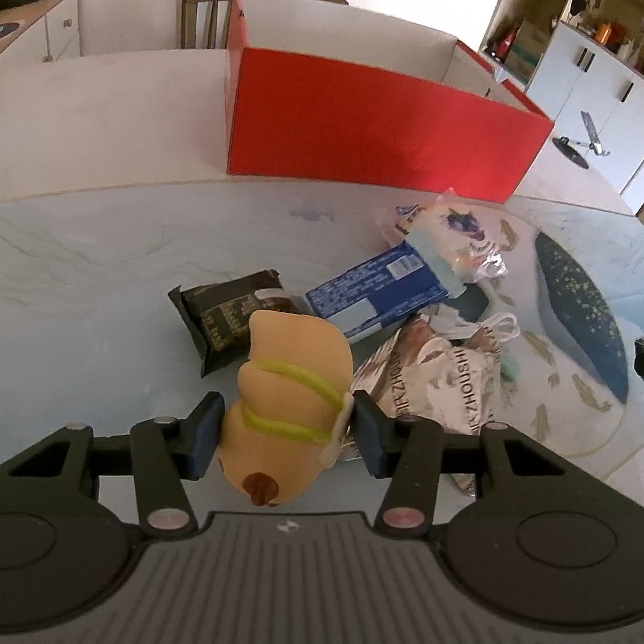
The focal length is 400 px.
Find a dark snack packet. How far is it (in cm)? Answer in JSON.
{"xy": [214, 312], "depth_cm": 19.1}
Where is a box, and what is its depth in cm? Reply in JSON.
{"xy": [336, 92], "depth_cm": 24.7}
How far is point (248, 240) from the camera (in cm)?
26.7
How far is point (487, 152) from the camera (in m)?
0.302
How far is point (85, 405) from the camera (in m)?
0.184
